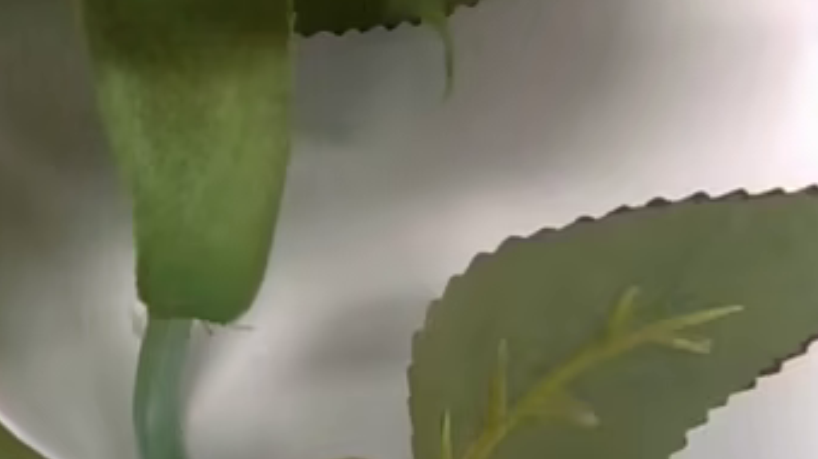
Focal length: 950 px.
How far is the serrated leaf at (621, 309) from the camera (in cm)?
9.1
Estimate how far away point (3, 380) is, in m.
0.102
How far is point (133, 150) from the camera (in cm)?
6.4
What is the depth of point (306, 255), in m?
0.103
